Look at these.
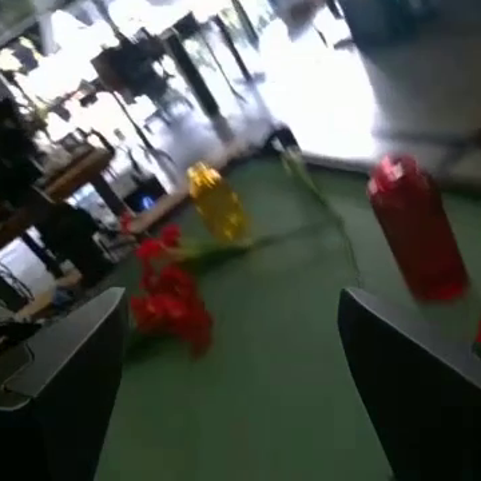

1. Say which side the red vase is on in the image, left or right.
right
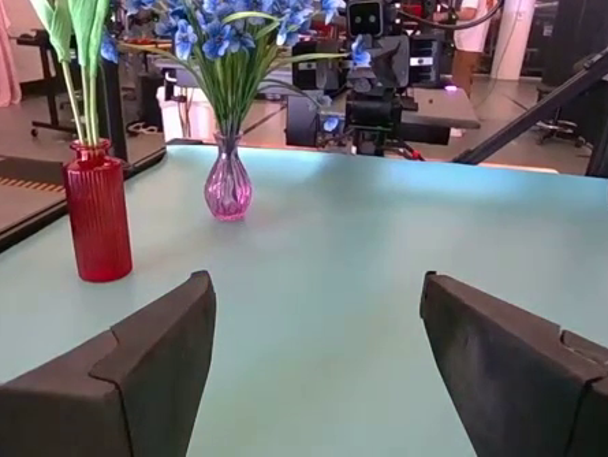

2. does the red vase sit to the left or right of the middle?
left
